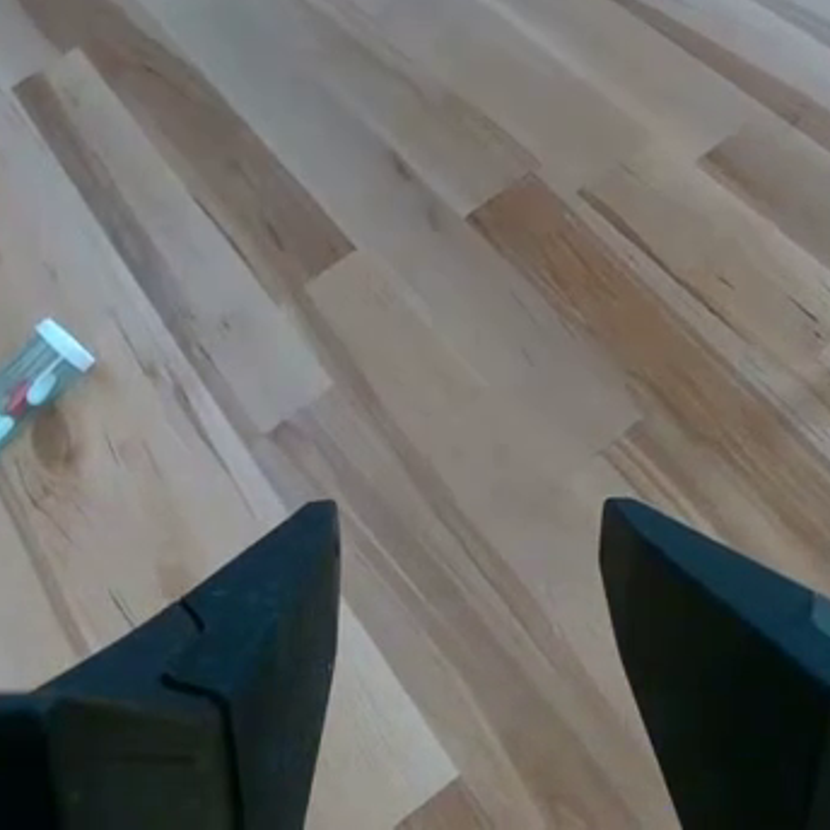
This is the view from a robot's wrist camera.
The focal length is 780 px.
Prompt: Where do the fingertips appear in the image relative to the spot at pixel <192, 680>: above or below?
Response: Above.

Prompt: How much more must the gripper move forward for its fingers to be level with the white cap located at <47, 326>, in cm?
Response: 21.8 centimeters.

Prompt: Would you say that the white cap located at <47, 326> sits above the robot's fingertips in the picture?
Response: Yes.

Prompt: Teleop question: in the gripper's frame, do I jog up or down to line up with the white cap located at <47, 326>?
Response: Down.

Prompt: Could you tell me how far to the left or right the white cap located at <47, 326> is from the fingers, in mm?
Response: 163 millimeters left.

